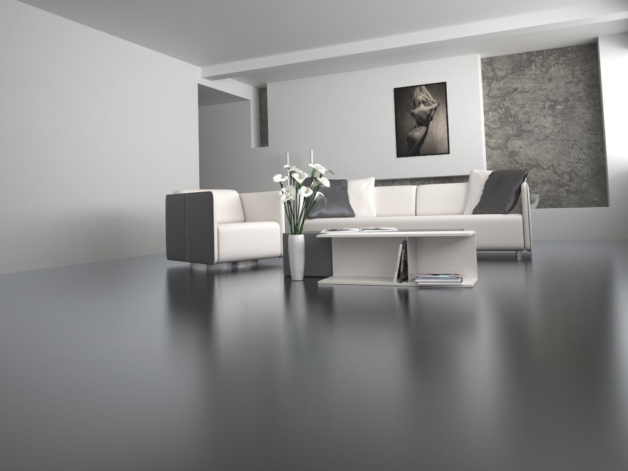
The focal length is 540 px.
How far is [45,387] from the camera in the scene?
5.37ft

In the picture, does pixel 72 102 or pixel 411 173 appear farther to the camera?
pixel 411 173

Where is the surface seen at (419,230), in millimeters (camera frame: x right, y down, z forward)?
(726, -39, 3781)

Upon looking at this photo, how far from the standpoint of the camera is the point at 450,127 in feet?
24.0

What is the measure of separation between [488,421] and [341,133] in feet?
22.9

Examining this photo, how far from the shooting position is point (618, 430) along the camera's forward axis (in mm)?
1216

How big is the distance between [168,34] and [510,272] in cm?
443

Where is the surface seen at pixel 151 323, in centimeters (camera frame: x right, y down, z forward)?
(-73, 39, 250)

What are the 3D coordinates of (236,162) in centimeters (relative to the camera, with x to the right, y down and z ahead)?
(-126, -118, 878)

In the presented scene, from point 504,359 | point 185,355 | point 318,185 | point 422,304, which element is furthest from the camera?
point 318,185

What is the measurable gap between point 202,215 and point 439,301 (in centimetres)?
247

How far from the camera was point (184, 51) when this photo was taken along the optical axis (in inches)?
260

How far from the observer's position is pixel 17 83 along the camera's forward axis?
4878 millimetres

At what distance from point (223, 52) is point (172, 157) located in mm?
1488

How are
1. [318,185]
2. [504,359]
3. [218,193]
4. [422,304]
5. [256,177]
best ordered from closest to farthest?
[504,359]
[422,304]
[318,185]
[218,193]
[256,177]

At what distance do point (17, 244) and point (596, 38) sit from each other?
6.89 meters

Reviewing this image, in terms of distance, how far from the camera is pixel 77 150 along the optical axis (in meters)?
5.53

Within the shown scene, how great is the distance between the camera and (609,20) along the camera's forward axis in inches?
216

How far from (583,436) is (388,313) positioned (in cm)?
137

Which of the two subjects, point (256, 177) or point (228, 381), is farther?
point (256, 177)

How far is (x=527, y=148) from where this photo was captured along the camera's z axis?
7.20m

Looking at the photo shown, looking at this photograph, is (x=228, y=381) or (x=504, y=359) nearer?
(x=228, y=381)

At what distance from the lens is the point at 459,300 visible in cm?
283
